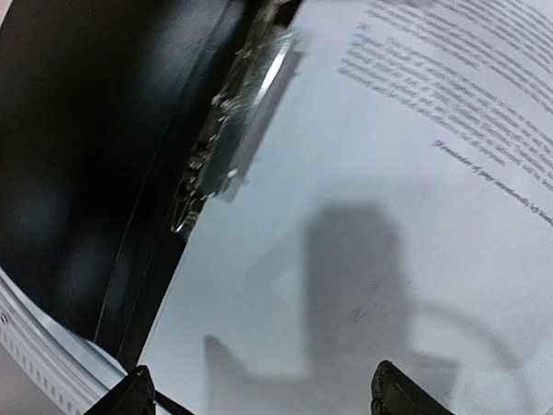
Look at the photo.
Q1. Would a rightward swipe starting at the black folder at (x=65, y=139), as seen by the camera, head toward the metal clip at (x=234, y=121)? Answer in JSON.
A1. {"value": "yes"}

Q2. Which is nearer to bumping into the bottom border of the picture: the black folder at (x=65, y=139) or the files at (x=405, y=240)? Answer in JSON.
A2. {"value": "the files"}

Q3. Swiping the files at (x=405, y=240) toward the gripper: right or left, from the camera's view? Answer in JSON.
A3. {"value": "left"}

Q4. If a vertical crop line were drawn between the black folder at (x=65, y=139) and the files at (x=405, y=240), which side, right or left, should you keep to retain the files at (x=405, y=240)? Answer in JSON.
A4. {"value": "right"}

